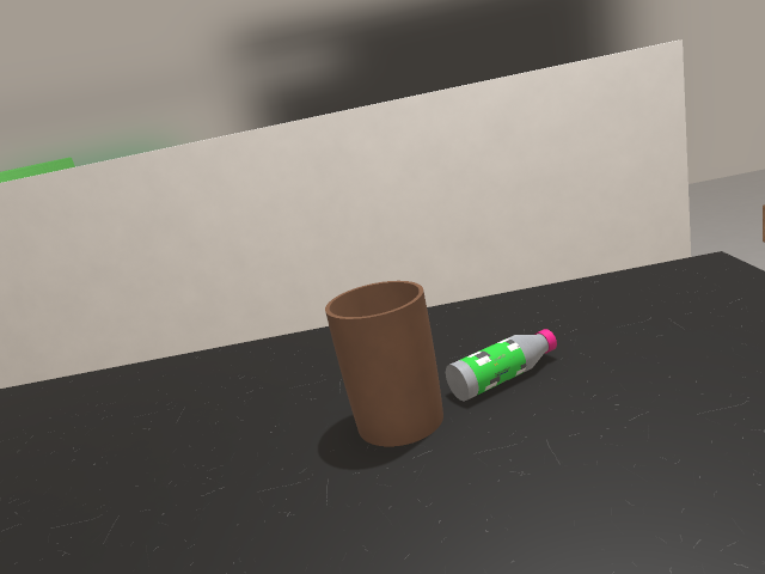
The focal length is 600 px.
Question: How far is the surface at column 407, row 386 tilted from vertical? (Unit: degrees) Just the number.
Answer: 2

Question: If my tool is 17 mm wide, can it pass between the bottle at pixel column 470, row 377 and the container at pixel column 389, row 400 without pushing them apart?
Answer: Yes

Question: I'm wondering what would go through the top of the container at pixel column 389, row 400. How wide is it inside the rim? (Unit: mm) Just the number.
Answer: 106

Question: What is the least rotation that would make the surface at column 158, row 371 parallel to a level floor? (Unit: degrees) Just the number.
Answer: 0

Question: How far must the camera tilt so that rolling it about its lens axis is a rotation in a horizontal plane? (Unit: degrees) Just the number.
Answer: 72

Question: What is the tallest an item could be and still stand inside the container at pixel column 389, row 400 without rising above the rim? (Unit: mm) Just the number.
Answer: 156

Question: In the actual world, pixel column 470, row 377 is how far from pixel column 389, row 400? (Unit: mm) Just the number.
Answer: 121

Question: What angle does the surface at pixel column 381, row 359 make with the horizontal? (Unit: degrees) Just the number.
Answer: 89

